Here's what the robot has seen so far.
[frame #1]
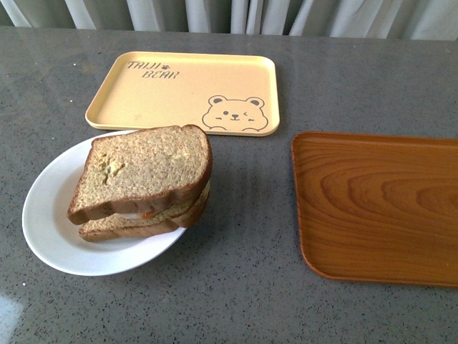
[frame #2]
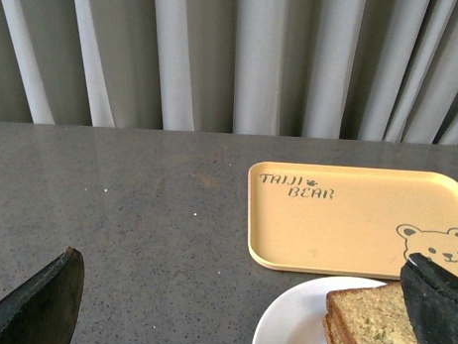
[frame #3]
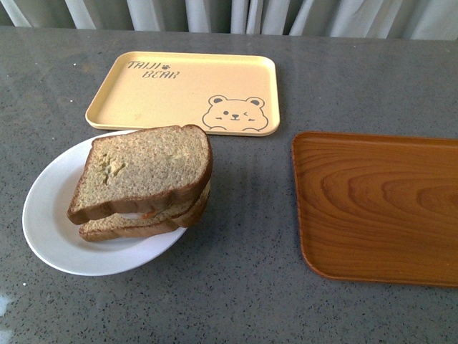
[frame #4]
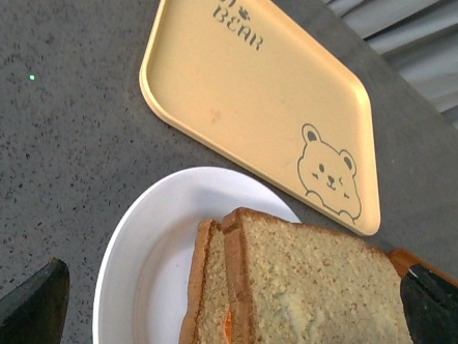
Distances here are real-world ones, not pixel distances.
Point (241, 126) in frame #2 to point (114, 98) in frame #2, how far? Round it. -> around 0.23 m
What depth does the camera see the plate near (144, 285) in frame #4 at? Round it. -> around 0.24 m
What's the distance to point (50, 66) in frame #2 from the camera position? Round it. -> around 0.68 m
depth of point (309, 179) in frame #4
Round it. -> around 0.42 m
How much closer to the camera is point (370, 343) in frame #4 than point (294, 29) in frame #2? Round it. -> 0.38 m
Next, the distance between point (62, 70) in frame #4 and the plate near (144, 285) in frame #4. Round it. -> around 0.15 m
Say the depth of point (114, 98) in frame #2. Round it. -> around 0.69 m
